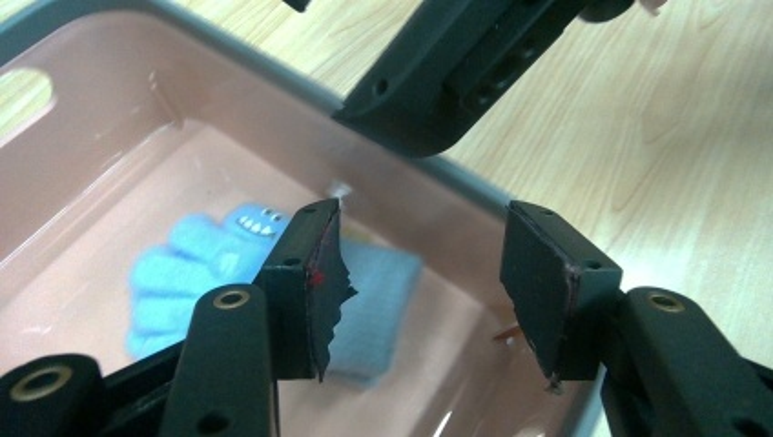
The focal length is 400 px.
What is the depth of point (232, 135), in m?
0.240
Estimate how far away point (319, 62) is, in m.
0.279
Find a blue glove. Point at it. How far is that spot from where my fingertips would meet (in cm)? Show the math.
Where the fingertips would meet: pixel (420, 245), depth ≈ 11.4 cm
Blue glove: pixel (214, 255), depth ≈ 19.3 cm
Ahead = object depth - fingertip depth = 19.3 - 11.4 = 7.9 cm
Right of the fingertips ≈ -9.4 cm
Down from the fingertips ≈ 1.1 cm
Total distance = sqrt(ahead^2 + right^2 + down^2) = sqrt(7.9^2 + (-9.4)^2 + 1.1^2) = 12.3 cm
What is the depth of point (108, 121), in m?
0.221
